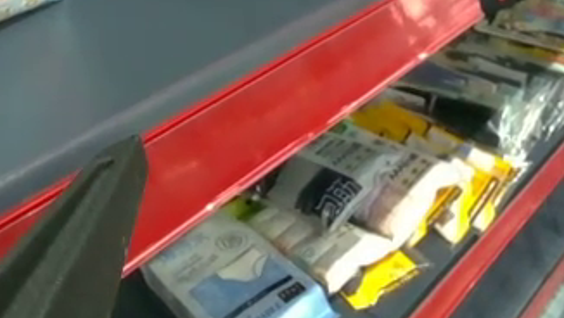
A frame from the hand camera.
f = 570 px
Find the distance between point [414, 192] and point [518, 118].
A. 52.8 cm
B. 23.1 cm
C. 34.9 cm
B
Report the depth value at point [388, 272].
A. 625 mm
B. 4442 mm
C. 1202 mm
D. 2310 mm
A
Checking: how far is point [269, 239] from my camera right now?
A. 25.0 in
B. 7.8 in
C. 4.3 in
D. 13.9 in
A
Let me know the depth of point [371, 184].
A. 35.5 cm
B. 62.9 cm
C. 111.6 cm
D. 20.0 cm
B
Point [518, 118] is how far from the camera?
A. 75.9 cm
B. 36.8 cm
A
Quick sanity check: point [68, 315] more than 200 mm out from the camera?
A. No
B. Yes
A
